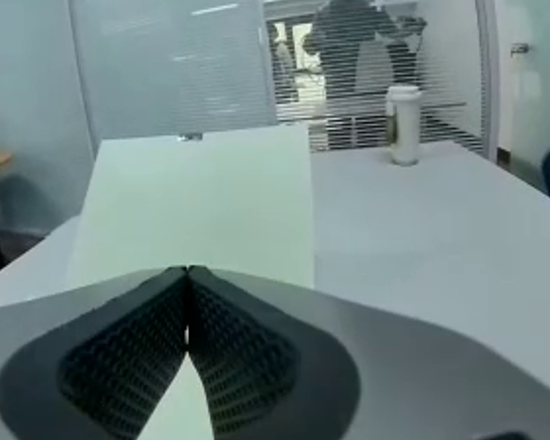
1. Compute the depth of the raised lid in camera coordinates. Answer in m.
not in this picture
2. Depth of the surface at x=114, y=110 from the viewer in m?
1.37 m
